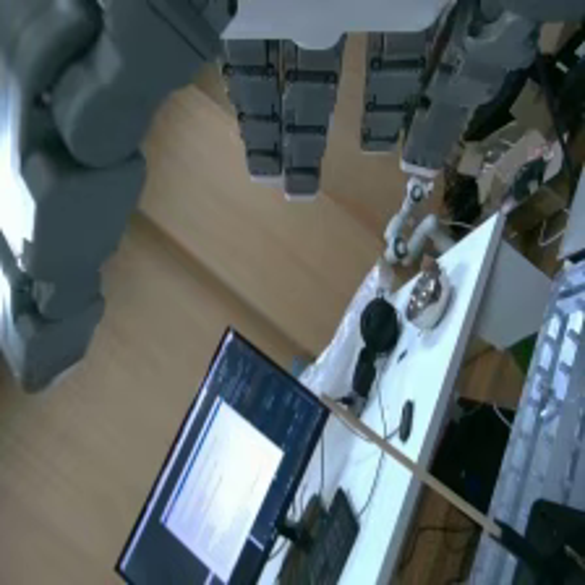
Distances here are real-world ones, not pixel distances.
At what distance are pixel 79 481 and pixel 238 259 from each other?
5.151ft

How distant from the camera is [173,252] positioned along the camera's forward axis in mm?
2728

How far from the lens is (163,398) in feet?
8.356

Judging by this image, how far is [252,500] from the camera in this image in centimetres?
90.4

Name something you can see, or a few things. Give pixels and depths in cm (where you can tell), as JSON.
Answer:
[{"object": "black holder", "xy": [557, 534], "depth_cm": 23.9}, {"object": "pale wooden chopstick", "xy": [421, 471]}]

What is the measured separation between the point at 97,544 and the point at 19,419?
85.1cm

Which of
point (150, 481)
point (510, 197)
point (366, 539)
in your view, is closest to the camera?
point (366, 539)

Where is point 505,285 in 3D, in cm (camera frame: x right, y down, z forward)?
(41.0, -0.8, 69.8)

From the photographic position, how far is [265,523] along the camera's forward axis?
2.922 ft

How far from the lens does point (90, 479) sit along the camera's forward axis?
2.413 metres

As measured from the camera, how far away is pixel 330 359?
1015 mm

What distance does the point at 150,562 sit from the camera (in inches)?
34.99

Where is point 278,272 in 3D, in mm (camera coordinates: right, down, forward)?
(-133, -101, 2627)

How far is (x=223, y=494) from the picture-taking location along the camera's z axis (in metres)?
0.910

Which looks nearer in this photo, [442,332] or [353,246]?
[442,332]

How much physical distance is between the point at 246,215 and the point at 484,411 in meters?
2.080

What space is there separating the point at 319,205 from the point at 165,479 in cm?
212.3

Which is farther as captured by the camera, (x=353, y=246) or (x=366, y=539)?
(x=353, y=246)
